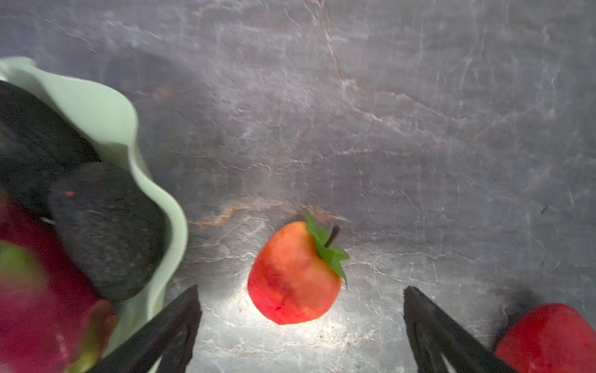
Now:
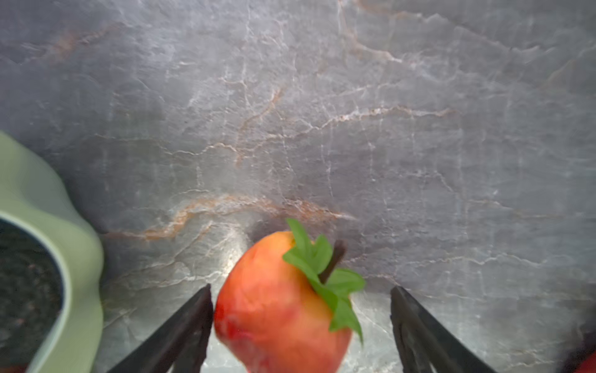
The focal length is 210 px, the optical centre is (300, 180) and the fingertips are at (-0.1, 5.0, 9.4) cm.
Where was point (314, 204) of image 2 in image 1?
[321, 209]
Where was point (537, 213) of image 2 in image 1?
[471, 224]
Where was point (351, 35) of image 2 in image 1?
[350, 102]
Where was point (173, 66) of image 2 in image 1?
[234, 112]
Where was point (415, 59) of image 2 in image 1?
[390, 119]
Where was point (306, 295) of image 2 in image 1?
[315, 256]
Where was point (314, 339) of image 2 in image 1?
[319, 280]
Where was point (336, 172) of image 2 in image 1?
[337, 188]
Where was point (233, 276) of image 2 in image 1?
[270, 243]
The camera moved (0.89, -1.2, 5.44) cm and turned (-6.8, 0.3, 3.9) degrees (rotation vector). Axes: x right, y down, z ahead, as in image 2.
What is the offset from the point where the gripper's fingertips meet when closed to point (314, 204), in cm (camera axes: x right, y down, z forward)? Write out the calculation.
Match in image 1: (321, 209)
Lens distortion: small
Corrected for the turn = (321, 209) rotated by (6.8, -0.3, -3.9) degrees = (321, 182)
Disparity in y = 182 - 204 = -22 px
Pixels from centre = 182 - 180 = 2 px
Depth = (focal length * move down - pixels from centre * move ahead) / disparity = (210 * (-1.2) - 2 * 5.44) / (-22) = (-252 - 10.88) / (-22) = -262.88 / (-22) = 11.9 cm
Right of the camera = (x - centre x) * depth / focal length = (314 - 300) * 11.9 / 210 = 0.8 cm
Down from the camera = (y - centre y) * depth / focal length = (204 - 180) * 11.9 / 210 = 1.4 cm
From the fingertips = (right, down, depth) - fingertips = (0.8, 1.4, 11.9) - (-0.1, 5.0, 9.4) = (0.9, -3.6, 2.5) cm
Between the fingers? no
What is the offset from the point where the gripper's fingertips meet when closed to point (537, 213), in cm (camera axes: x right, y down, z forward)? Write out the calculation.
Match in image 1: (471, 224)
Lens distortion: small
Corrected for the turn = (471, 224) rotated by (6.8, -0.3, -3.9) degrees = (468, 187)
Disparity in x = 468 - 537 = -69 px
Pixels from centre = 468 - 300 = 168 px
Depth = (focal length * move right - pixels from centre * move ahead) / disparity = (210 * 0.89 - 168 * 5.44) / (-69) = (186.9 - 913.92) / (-69) = -727.02 / (-69) = 10.5 cm
Right of the camera = (x - centre x) * depth / focal length = (537 - 300) * 10.5 / 210 = 11.8 cm
Down from the camera = (y - centre y) * depth / focal length = (213 - 180) * 10.5 / 210 = 1.6 cm
From the fingertips = (right, down, depth) - fingertips = (11.8, 1.6, 10.5) - (-0.1, 5.0, 9.4) = (11.9, -3.4, 1.1) cm
Between the fingers? no
